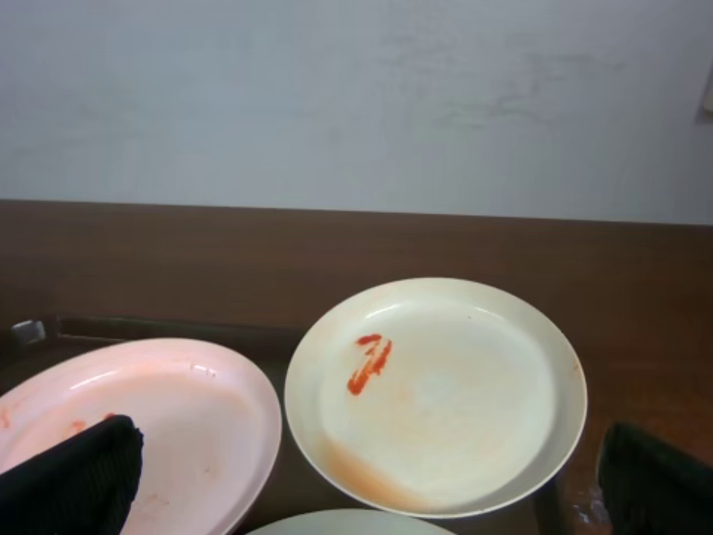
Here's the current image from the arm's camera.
(1) What is the distance between the camera and the point at [149, 399]? Reply in plain English.
Solution: About 13.0 in from the camera.
(2) Distance, the point at [550, 67] to the point at [149, 399]? Reply in plain English.
Solution: approx 20.5 in
(3) Compare the depth of the point at [422, 338] and the point at [712, 297]; which is closer to the camera? Reply in plain English.
Solution: The point at [422, 338], I think.
(4) What's the camera's distance to the point at [49, 378]? Reply in plain English.
Solution: The camera is 13.0 in from the point at [49, 378].
(5) Depth to the point at [326, 336], please. Reply in plain English.
Solution: It's about 14.7 in away.
(6) The point at [550, 67] or the point at [660, 305]: which one is farther away from the camera? Reply in plain English.
Solution: The farther one is the point at [550, 67].
(7) What's the spatial distance between the point at [660, 305] and the point at [422, 338]? Reply in plain English.
Solution: Somewhere around 9.4 in.
